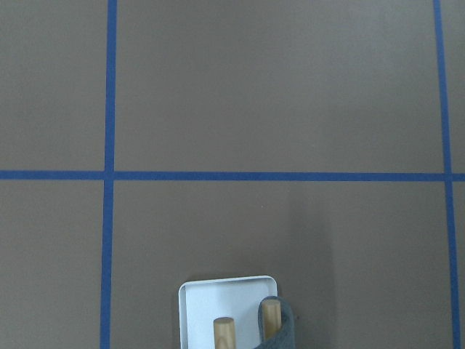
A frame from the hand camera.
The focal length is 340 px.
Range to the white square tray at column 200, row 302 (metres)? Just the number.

0.362

